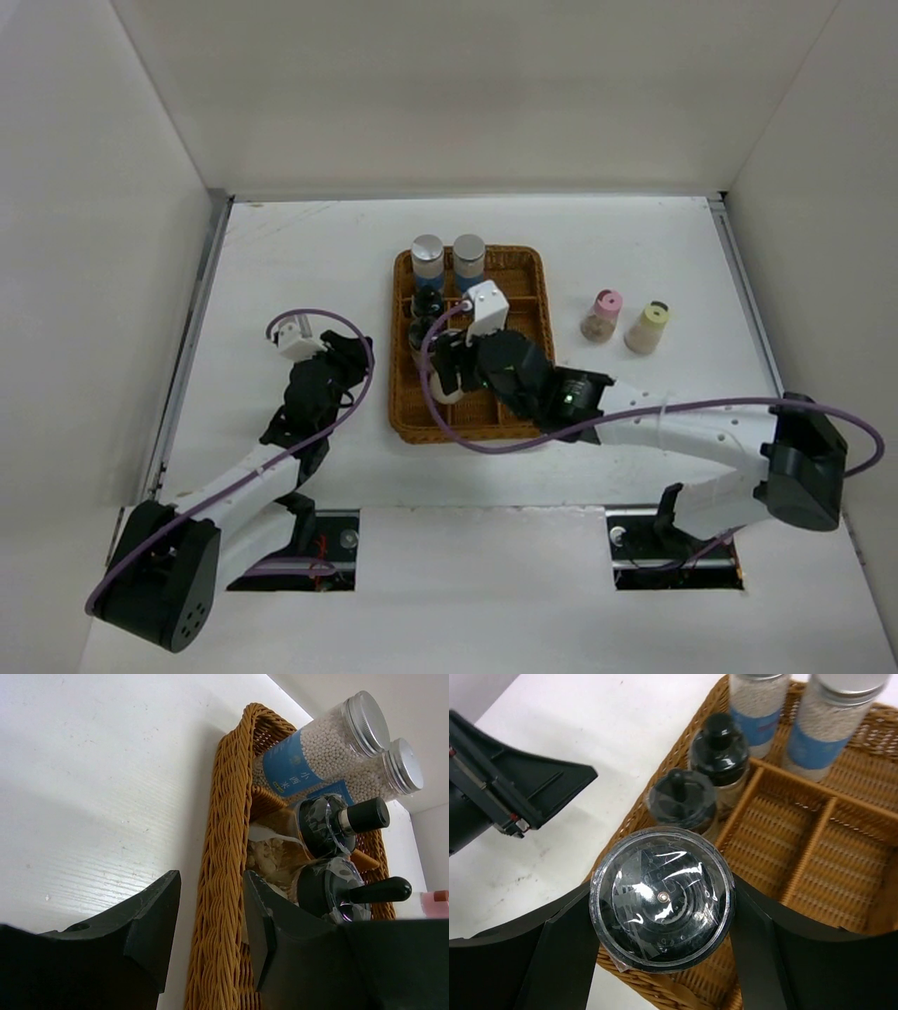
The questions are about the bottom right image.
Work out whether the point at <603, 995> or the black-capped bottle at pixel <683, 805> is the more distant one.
Farther: the point at <603, 995>
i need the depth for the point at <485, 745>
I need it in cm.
I'd estimate 21.0 cm.
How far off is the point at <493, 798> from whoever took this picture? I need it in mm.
Somewhere near 209 mm.
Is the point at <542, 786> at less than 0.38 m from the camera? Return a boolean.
true
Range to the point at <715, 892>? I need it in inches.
It's 4.7 in away.
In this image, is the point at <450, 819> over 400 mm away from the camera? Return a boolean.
false
